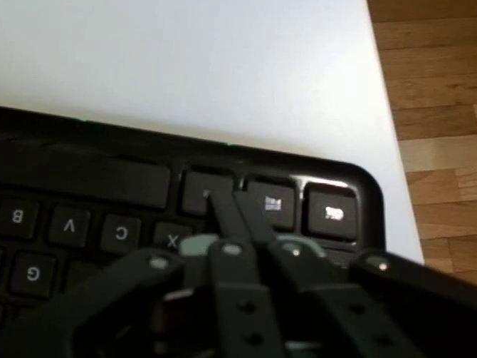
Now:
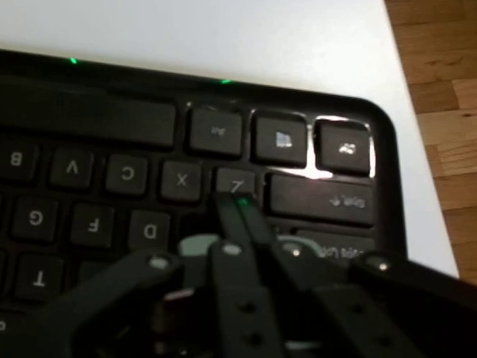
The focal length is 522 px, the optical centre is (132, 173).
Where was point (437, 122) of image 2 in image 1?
[456, 145]
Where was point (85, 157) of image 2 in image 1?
[81, 216]
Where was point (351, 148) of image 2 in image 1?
[337, 214]
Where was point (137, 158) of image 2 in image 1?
[131, 218]
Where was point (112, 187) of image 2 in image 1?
[106, 247]
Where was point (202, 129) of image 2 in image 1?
[194, 191]
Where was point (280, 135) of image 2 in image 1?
[269, 200]
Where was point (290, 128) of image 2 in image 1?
[279, 193]
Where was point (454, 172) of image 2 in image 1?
[472, 197]
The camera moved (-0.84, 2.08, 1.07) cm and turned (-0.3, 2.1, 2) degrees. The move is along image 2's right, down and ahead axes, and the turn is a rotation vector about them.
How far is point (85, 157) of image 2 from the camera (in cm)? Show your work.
Match in image 1: (81, 216)
Lens distortion: small
Corrected for the turn = (81, 216) rotated by (0.3, -2.1, -2) degrees = (63, 216)
Disparity in y = 216 - 157 = 59 px
Pixels from centre = 216 - 173 = 43 px
Depth = (focal length * move down - pixels from centre * move ahead) / disparity = (522 * 2.08 - 43 * 1.07) / 59 = (1085.76 - 46.01) / 59 = 1039.75 / 59 = 17.6 cm
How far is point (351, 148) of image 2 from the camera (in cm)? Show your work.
Match in image 1: (337, 214)
Lens distortion: small
Corrected for the turn = (337, 214) rotated by (0.3, -2.1, -2) degrees = (316, 204)
Disparity in y = 204 - 148 = 56 px
Pixels from centre = 204 - 173 = 31 px
Depth = (focal length * move down - pixels from centre * move ahead) / disparity = (522 * 2.08 - 31 * 1.07) / 56 = (1085.76 - 33.17) / 56 = 1052.59 / 56 = 18.8 cm
